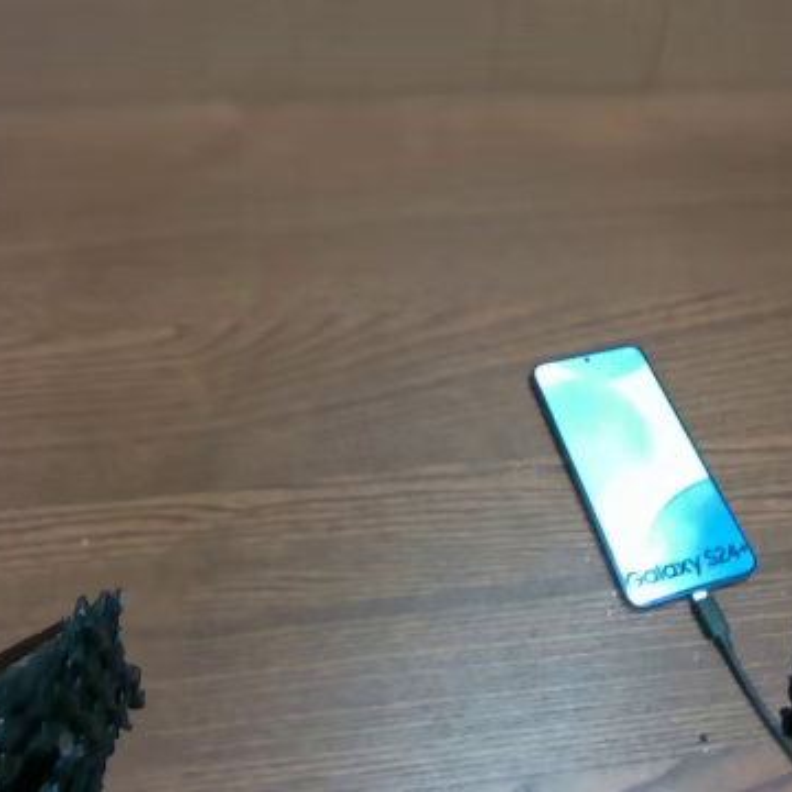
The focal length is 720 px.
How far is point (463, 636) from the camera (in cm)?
35.1
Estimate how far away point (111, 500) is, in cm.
38.1
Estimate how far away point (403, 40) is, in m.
0.58
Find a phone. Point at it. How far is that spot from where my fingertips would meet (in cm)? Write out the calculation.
Where the fingertips would meet: at (458, 650), depth ≈ 9.5 cm
Phone: at (672, 537), depth ≈ 37.9 cm
Forward = object depth − fingertip depth = 37.9 − 9.5 = 28.4 cm
Right of the fingertips ≈ 11.0 cm
Down from the fingertips ≈ 4.1 cm
Total distance = √(forward² + right² + down²) = √(28.4² + 11.0² + 4.1²) = 30.7 cm
